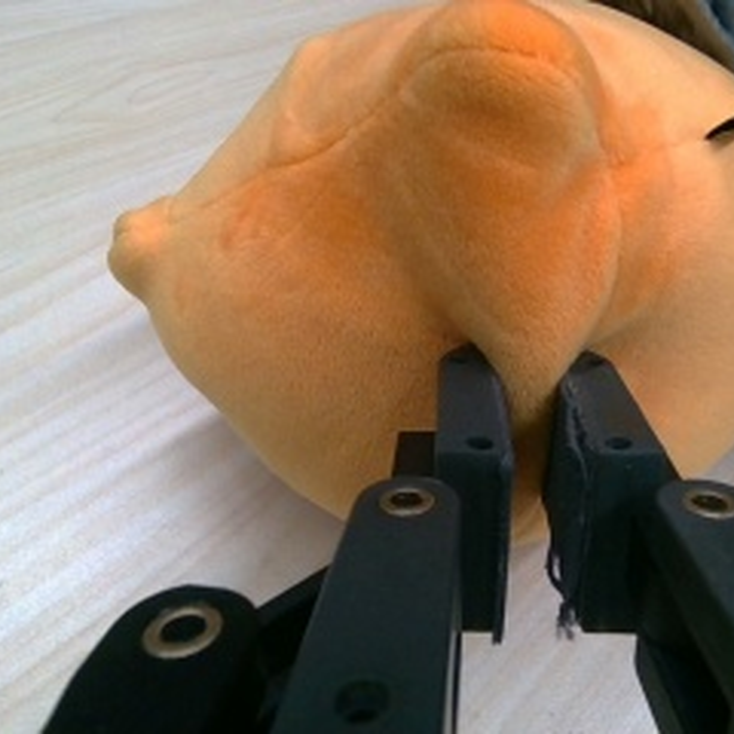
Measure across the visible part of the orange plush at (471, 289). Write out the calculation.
Physical size ≈ 11.1 cm
Endpoints: (275, 473), (715, 61)
Size in the image = sqrt((715 - 275)^2 + (473 - 61)^2) = 603 px
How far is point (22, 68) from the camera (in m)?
0.244
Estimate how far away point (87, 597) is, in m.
0.146
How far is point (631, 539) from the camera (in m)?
0.078
